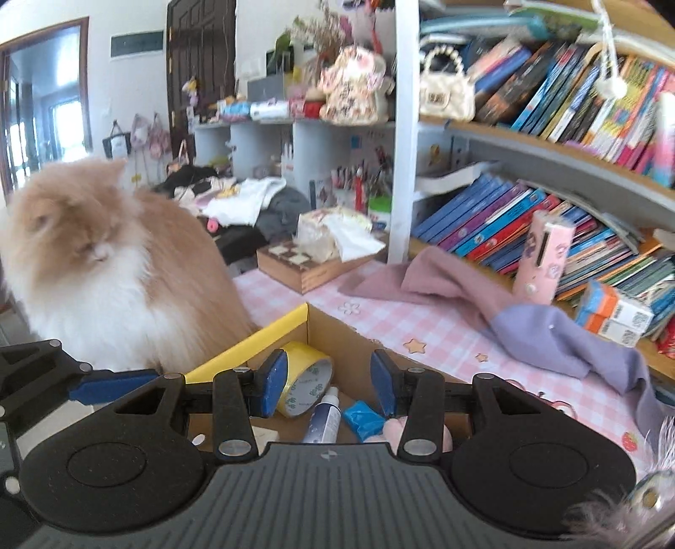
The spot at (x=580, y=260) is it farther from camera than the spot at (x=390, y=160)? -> no
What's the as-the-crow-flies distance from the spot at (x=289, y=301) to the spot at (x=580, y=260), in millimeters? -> 568 millimetres
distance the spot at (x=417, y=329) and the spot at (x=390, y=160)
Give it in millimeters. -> 540 millimetres
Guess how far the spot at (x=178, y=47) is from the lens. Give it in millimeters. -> 1675 millimetres
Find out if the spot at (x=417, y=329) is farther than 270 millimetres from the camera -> yes
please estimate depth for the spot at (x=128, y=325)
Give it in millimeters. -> 300 millimetres
